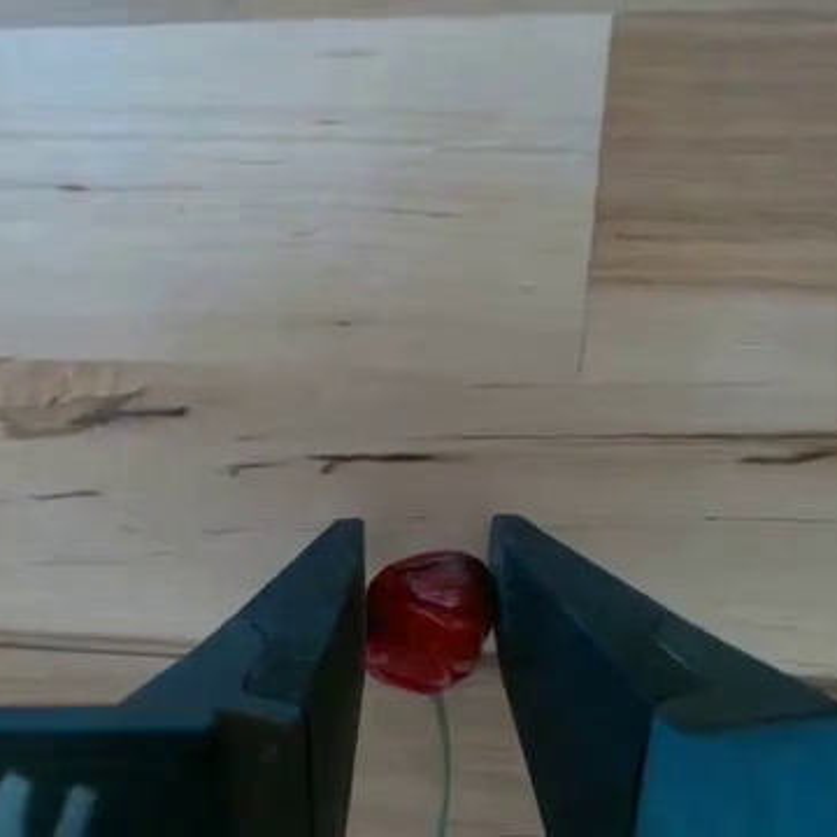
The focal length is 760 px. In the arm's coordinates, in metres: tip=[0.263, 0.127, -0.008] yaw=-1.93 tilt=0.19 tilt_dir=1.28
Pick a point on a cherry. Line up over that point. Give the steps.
Cherry: pixel (426, 617)
Spot straight below the gripper: (444, 550)
Gap right in the picture ≈ -0.001 m
Gap up in the picture ≈ -0.004 m
Picture right, in the arm's axes = (cos(yaw), sin(yaw)) = (cos(-1.93), sin(-1.93)) = (-0.352, -0.936)
Picture up, in the arm's axes = (-sin(yaw), cos(yaw)) = (0.936, -0.352)
Move = gap right * picture right + gap up * picture up = -0.001 * (-0.352, -0.936) + (-0.004) * (0.936, -0.352) = (-0.003, 0.002) m
New position = tip + move = (0.263, 0.127) + (-0.003, 0.002) = (0.260, 0.129) m
Length of the move = sqrt((-0.003)^2 + 0.002^2) = 0.004 m
Lined up before the move (within 0.02 m)? 0.004 < 0.02, so yes
